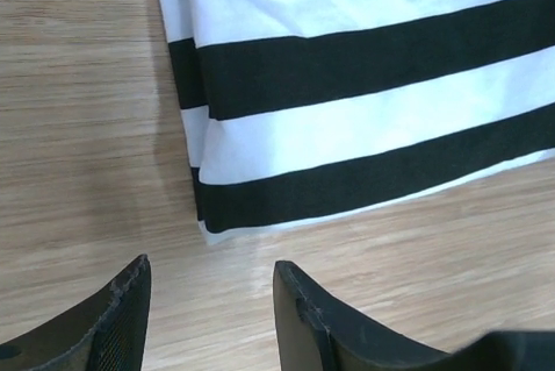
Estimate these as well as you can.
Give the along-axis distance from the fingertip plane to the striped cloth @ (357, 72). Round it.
0.04 m
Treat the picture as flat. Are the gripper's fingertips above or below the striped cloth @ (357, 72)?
below
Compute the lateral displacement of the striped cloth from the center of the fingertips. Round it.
0.04 m right
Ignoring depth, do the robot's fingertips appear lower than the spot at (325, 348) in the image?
no
